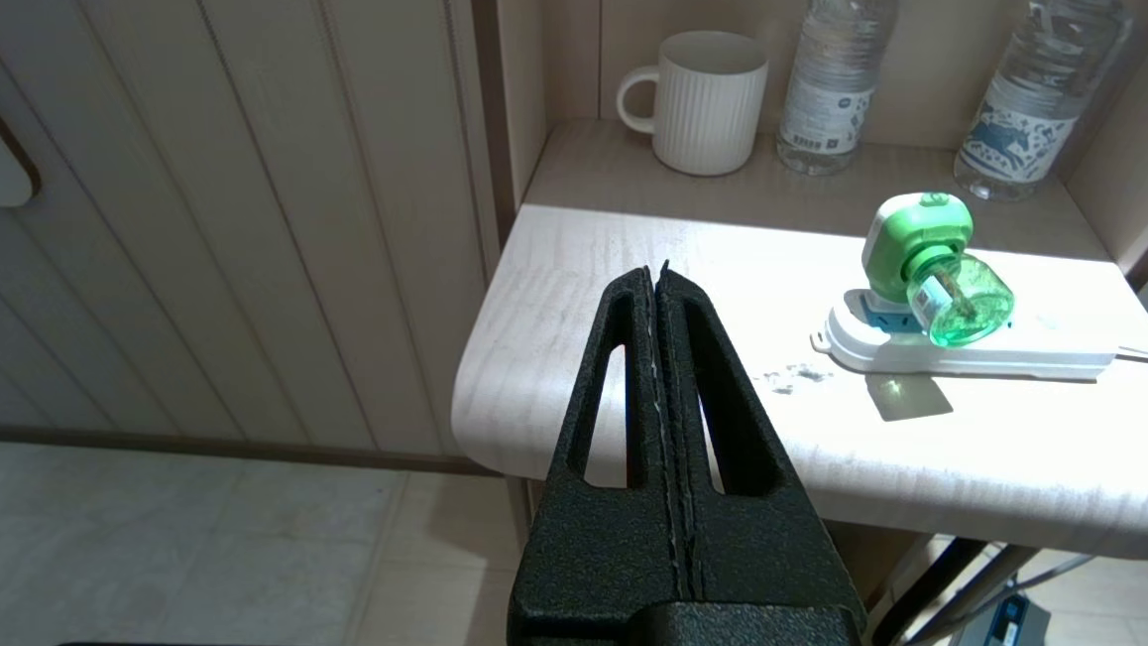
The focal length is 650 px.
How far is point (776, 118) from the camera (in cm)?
58.5
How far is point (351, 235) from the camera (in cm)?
79.6
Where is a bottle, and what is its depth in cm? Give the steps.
Location: (1068, 39)
Edges: (1008, 44), (1092, 92)
Size in the image = sqrt((1092 - 1008)**2 + (92 - 44)**2) = 97 px
Real size ~ 6.8 cm
Depth = focal length * real size / size in the image = 650 * 6.8 / 97 = 45.6 cm
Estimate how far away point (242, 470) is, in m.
1.18
